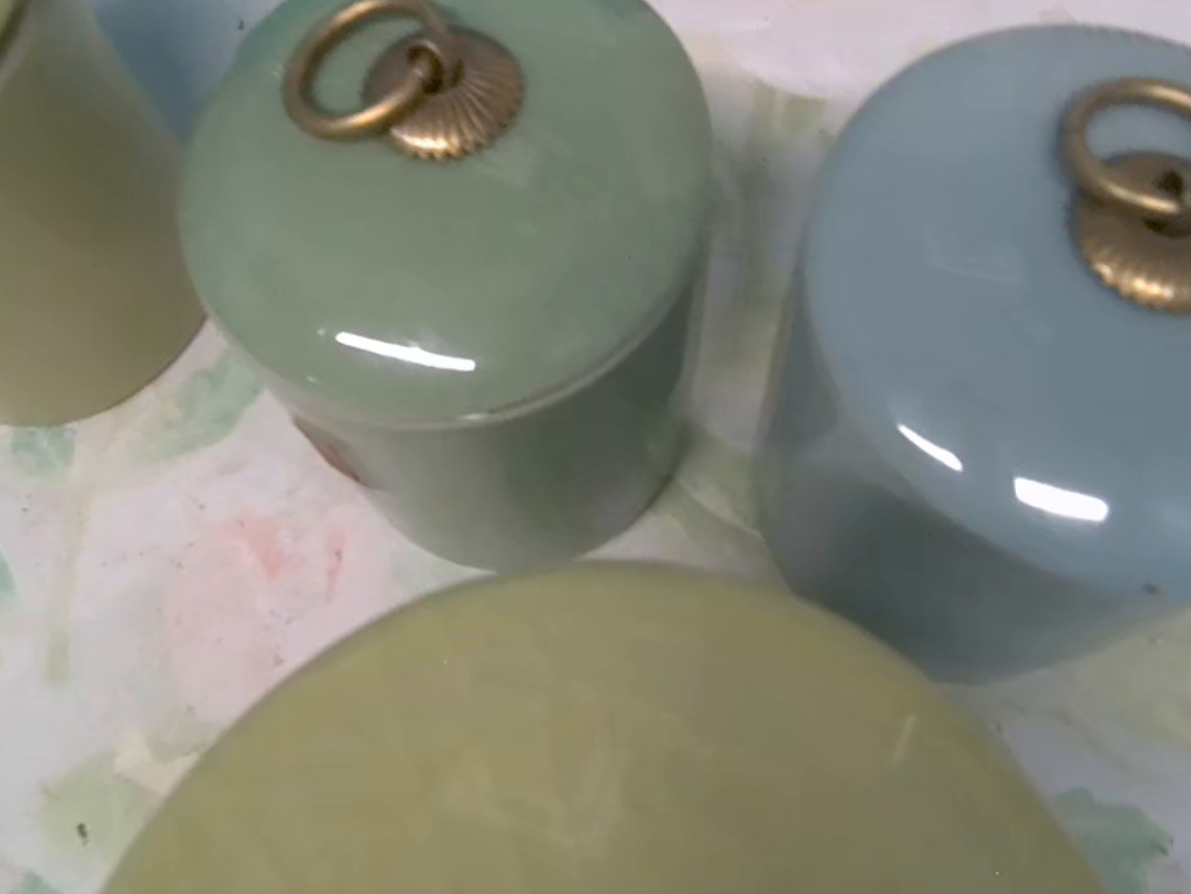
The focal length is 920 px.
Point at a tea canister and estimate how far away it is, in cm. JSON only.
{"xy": [1106, 367], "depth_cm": 11.3}
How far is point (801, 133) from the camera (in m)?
0.238
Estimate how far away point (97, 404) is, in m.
0.214
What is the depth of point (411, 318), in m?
0.124
